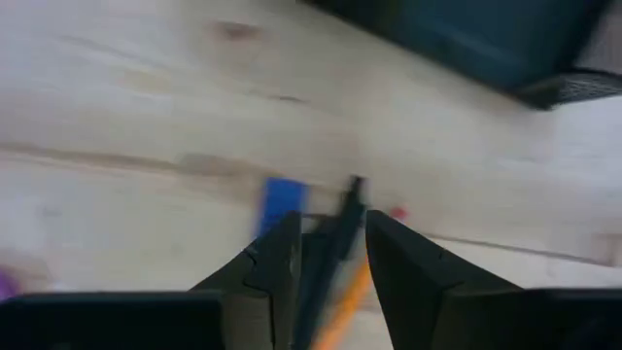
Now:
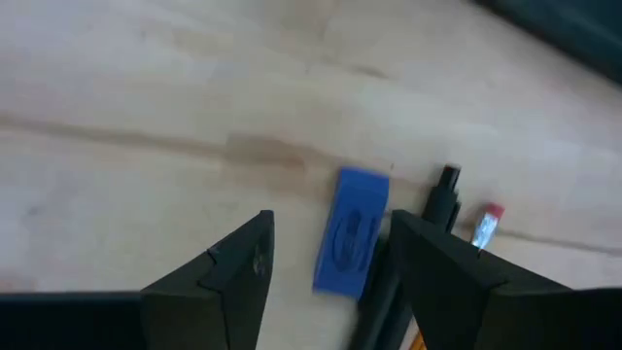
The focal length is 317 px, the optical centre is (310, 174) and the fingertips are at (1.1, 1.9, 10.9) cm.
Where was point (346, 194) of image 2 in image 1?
[274, 199]
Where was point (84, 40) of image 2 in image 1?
[71, 84]
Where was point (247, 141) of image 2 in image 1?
[198, 159]
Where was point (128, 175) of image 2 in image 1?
[107, 186]
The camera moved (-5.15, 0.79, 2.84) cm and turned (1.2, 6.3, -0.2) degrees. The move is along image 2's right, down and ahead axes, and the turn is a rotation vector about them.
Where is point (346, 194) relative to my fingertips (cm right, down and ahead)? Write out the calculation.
Same point in image 1: (274, 199)
Lens distortion: small
Corrected for the turn = (274, 199) rotated by (-1.2, -6.3, 0.2) degrees = (238, 206)
Shift in x = 238 - 346 = -108 px
Pixels from centre = 238 - 310 = -72 px
Depth = (focal length * move right - pixels from centre * move ahead) / shift = (317 * (-5.15) - (-72) * 2.84) / (-108) = (-1632.55 - (-204.48)) / (-108) = -1428.07 / (-108) = 13.2 cm
Right of the camera = (x - centre x) * depth / focal length = (346 - 310) * 13.2 / 317 = 1.5 cm
Down from the camera = (y - centre y) * depth / focal length = (194 - 174) * 13.2 / 317 = 0.8 cm
Offset = (right, down, depth) - fingertips = (1.5, 0.8, 13.2) - (1.1, 1.9, 10.9) = (0.4, -1.1, 2.3) cm
Between the fingers? no
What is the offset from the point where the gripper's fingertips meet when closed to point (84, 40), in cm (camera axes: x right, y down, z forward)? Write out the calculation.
Same point in image 1: (71, 84)
Lens distortion: small
Corrected for the turn = (71, 84) rotated by (-1.2, -6.3, 0.2) degrees = (13, 82)
Shift in x = 13 - 84 = -71 px
Pixels from centre = 13 - 310 = -297 px
Depth = (focal length * move right - pixels from centre * move ahead) / shift = (317 * (-5.15) - (-297) * 2.84) / (-71) = (-1632.55 - (-843.48)) / (-71) = -789.07 / (-71) = 11.1 cm
Right of the camera = (x - centre x) * depth / focal length = (84 - 310) * 11.1 / 317 = -7.9 cm
Down from the camera = (y - centre y) * depth / focal length = (40 - 174) * 11.1 / 317 = -4.7 cm
Offset = (right, down, depth) - fingertips = (-7.9, -4.7, 11.1) - (1.1, 1.9, 10.9) = (-9.0, -6.6, 0.2) cm
Between the fingers? no
